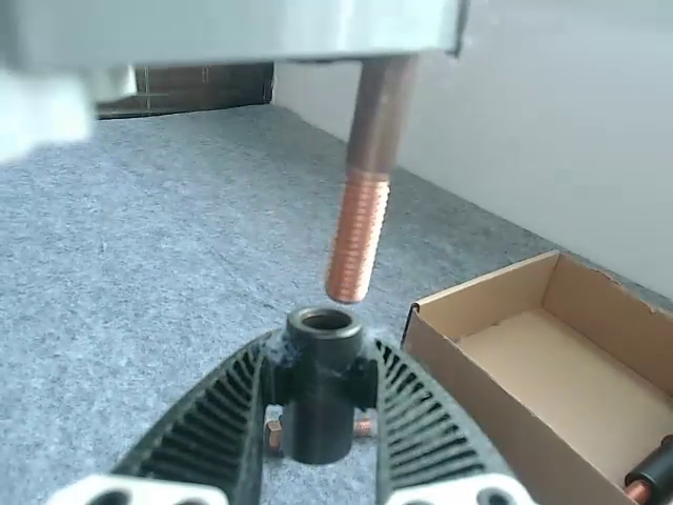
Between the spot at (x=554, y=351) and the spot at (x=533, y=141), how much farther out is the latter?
The spot at (x=533, y=141) sits 5.2 inches further back.
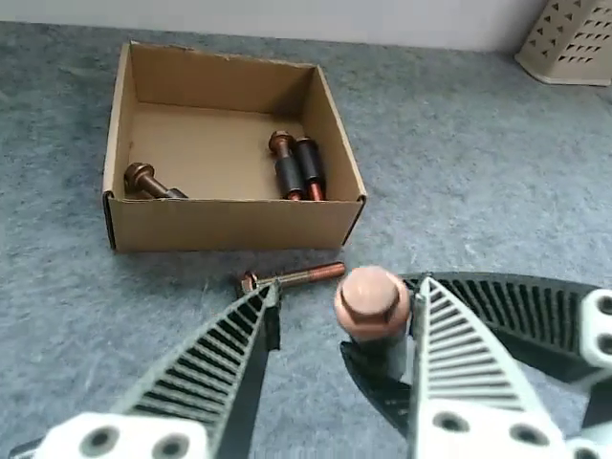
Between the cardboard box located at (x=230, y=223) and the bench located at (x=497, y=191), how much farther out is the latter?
The bench located at (x=497, y=191) sits 5.2 inches further back.
